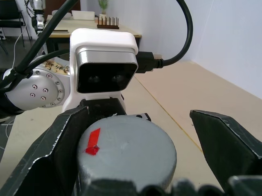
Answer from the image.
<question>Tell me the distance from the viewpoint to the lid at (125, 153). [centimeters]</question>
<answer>7.2 cm.</answer>
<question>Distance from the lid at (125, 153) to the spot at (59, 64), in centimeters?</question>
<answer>17.1 cm.</answer>
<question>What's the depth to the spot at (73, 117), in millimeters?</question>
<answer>73 mm.</answer>
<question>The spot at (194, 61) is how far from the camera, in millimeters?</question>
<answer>838 mm.</answer>
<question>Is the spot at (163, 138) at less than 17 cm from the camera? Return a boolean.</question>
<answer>True</answer>
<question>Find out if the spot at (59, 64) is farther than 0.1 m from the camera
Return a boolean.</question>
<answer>True</answer>
